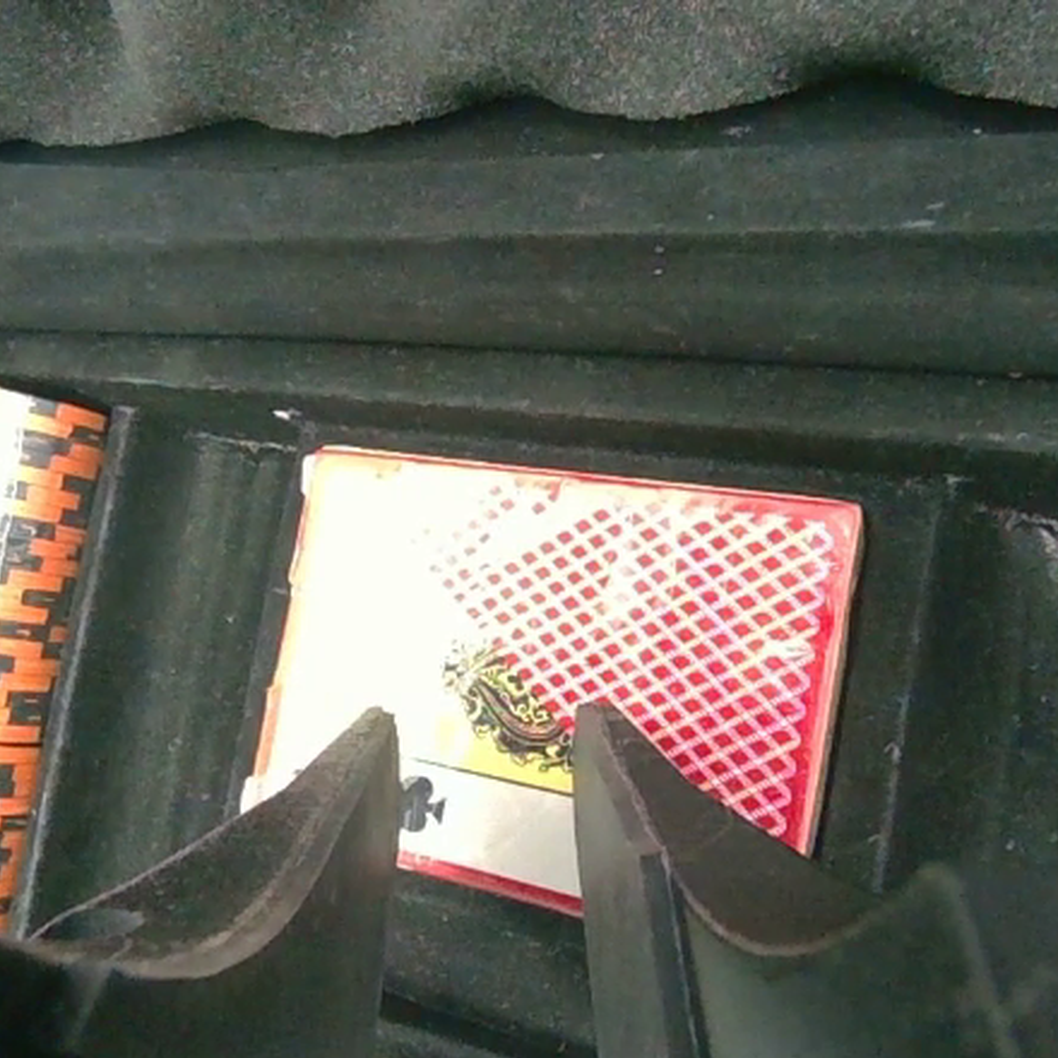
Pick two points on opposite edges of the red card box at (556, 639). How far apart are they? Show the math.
Physical size ≈ 6.5 cm
Edges: (515, 899), (583, 474)
Size in pixels = √((583 - 515)² + (899 - 474)²) = 430 px
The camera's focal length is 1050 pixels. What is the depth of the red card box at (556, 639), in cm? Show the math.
Distance = focal length × physical size / size in pixels = 1050 × 6.5 / 430 = 15.9 cm
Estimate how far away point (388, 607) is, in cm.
17.0
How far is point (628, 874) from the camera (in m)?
0.084
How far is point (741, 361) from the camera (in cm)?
14.1
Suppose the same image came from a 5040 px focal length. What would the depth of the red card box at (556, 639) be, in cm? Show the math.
Distance = focal length × physical size / size in pixels = 5040 × 6.5 / 430 = 76.2 cm
